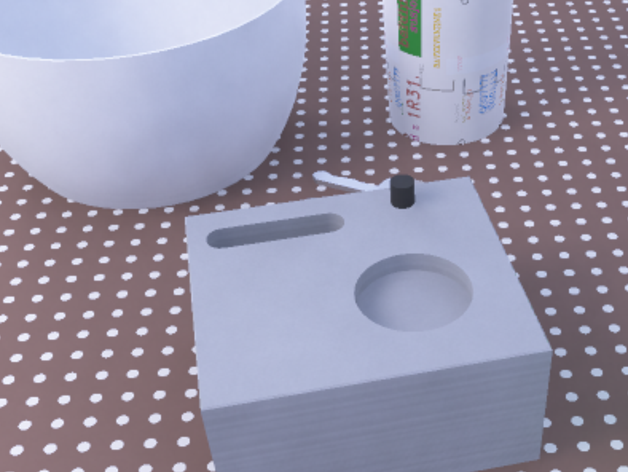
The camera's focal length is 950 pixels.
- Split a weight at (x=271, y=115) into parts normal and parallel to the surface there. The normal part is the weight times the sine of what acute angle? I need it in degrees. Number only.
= 16
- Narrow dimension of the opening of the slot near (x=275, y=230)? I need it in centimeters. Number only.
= 1.0
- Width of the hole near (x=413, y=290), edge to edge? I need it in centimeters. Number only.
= 3.5
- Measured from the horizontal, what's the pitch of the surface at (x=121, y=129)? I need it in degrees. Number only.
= 84
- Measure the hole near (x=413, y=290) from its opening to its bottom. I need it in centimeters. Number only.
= 0.7
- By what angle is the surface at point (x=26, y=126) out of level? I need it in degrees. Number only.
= 83
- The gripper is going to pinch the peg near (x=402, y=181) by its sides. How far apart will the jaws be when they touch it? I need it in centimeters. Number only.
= 0.8
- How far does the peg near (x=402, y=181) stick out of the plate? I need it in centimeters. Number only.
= 0.8
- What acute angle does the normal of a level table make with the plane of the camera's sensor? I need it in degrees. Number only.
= 37
